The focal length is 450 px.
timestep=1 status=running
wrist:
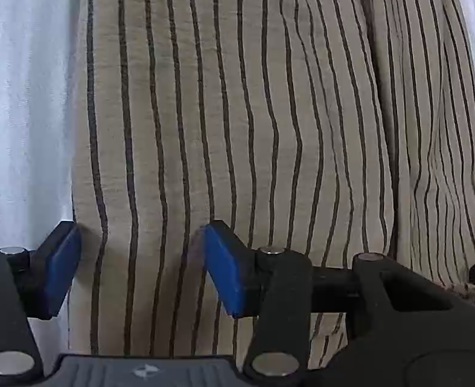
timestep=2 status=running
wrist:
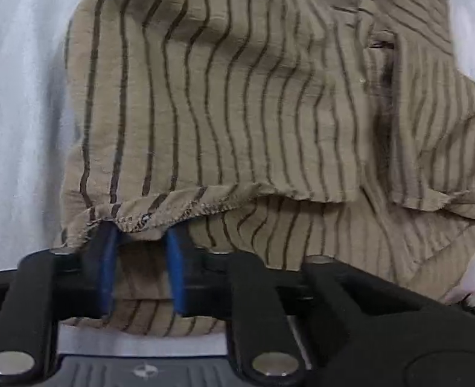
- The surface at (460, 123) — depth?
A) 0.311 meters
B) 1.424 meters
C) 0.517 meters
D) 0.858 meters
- A
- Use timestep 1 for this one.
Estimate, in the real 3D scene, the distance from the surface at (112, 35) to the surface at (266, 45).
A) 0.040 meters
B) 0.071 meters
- B
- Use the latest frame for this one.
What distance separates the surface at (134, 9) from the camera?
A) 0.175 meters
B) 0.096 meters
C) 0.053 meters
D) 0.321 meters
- A
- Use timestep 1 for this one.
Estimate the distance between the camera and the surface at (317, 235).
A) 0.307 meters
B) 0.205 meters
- B
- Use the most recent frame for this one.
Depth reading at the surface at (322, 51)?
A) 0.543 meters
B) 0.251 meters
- B
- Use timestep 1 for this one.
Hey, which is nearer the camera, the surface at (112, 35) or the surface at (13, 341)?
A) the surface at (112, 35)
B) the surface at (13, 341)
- B
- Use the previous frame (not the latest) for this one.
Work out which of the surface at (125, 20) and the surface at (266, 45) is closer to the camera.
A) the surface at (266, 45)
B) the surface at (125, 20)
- B
